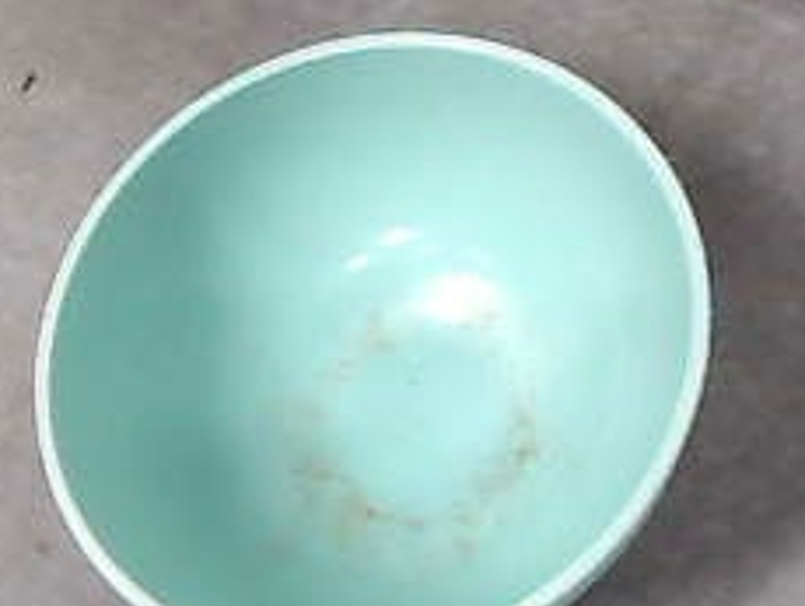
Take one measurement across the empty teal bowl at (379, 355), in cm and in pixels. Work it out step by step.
Physical size ≈ 11.7 cm
Opposite edges: (38, 402), (711, 306)
Size in pixels = √((711 - 38)² + (402 - 306)²) = 680 px
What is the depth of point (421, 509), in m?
0.316
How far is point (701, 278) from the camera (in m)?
0.248
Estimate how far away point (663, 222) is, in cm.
25.7
